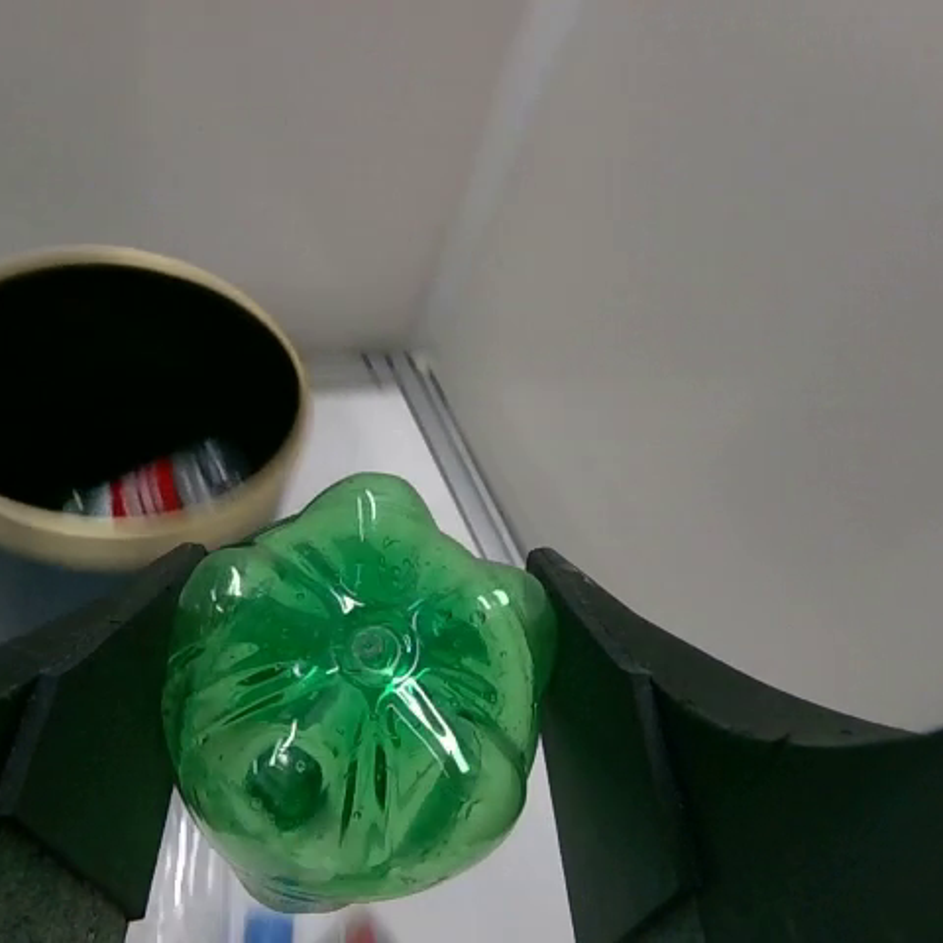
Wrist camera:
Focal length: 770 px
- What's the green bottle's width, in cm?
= 6.1
